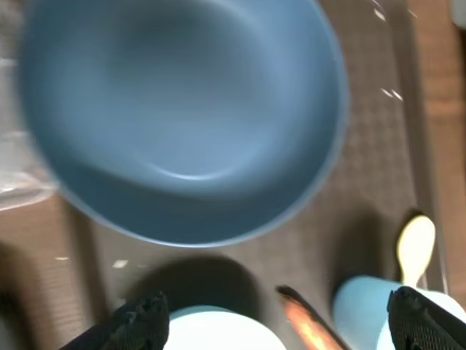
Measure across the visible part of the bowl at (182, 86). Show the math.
Real size ≈ 19.7 cm
Edges: (25, 119), (346, 119)
Size in the image = 346 − 25 = 321 px
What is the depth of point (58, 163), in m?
0.199
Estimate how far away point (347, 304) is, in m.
0.283
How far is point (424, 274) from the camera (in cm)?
33.0
